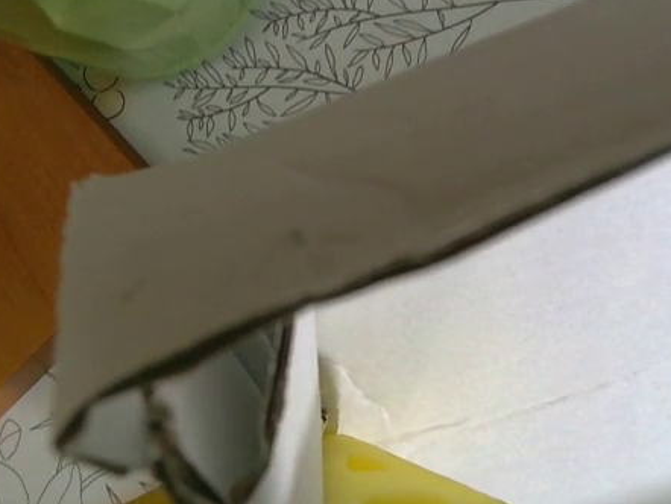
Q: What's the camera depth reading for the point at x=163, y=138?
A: ~14.5cm.
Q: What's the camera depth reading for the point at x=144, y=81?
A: ~14.6cm.
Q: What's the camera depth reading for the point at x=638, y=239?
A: ~10.7cm.
